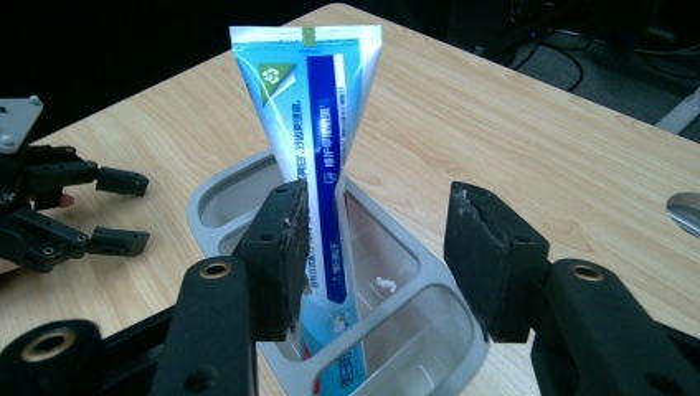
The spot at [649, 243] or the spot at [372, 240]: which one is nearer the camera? Going with the spot at [372, 240].
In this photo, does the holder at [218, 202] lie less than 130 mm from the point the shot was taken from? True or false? false
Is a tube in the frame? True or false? true
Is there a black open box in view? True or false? false
